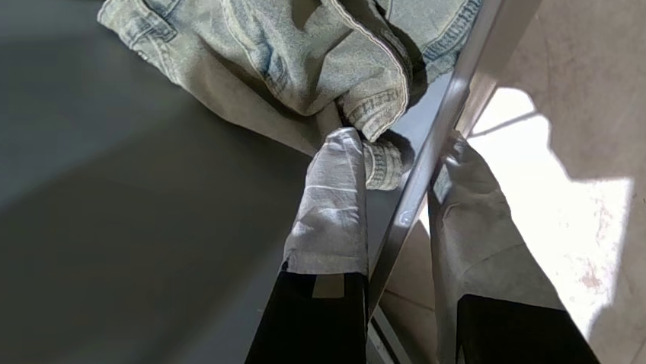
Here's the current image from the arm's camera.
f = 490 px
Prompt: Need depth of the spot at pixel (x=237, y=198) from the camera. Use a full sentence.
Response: Seen from the camera, the spot at pixel (x=237, y=198) lies at a depth of 29.4cm.

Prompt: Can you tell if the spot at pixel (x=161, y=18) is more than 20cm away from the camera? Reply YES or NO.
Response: YES

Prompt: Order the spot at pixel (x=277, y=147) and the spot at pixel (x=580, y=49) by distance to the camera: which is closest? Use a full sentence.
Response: Of the spot at pixel (x=580, y=49) and the spot at pixel (x=277, y=147), the one nearer the lens is the spot at pixel (x=277, y=147).

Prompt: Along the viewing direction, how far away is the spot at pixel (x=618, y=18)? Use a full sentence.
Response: The depth of the spot at pixel (x=618, y=18) is 44.7cm.

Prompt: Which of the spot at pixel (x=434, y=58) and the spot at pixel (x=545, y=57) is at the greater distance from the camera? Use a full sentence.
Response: Of the spot at pixel (x=434, y=58) and the spot at pixel (x=545, y=57), the camera is farther from the spot at pixel (x=545, y=57).

